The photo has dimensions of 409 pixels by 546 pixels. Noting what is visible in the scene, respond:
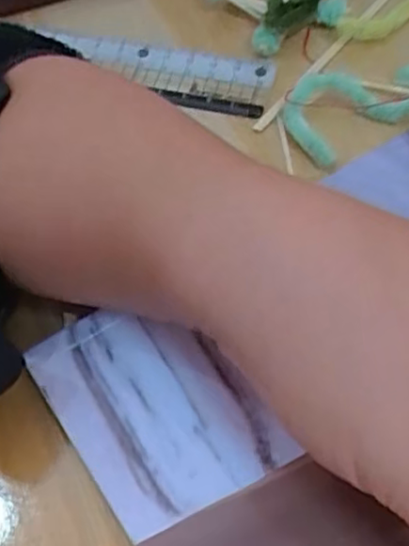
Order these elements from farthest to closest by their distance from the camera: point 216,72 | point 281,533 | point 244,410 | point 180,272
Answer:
point 216,72 → point 244,410 → point 281,533 → point 180,272

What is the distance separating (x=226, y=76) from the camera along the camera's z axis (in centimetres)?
26.9

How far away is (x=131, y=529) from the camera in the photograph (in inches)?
6.74

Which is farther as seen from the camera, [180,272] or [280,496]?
[280,496]

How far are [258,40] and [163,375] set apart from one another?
5.91 inches

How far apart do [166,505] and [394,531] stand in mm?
62

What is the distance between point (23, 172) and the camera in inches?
6.24

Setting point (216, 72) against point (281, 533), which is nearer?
point (281, 533)

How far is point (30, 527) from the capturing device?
178mm

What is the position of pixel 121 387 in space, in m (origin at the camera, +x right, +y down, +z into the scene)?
(-0.025, 0.034, 0.192)

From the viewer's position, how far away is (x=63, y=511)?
0.180 m

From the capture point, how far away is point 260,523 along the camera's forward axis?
168 millimetres

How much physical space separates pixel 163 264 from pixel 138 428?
0.212 feet

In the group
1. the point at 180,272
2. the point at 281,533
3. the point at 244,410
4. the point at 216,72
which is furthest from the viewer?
the point at 216,72

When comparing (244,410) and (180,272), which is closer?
(180,272)

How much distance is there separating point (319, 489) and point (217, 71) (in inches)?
6.80

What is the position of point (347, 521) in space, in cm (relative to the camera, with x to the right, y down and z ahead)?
(3.8, 6.6, 16.6)

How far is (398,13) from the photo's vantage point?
0.279m

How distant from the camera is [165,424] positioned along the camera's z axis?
0.611ft

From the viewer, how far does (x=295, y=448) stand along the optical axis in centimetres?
18.1

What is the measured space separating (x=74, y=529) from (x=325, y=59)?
20.8 cm

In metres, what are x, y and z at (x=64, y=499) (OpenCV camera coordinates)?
(-0.040, 0.065, 0.182)
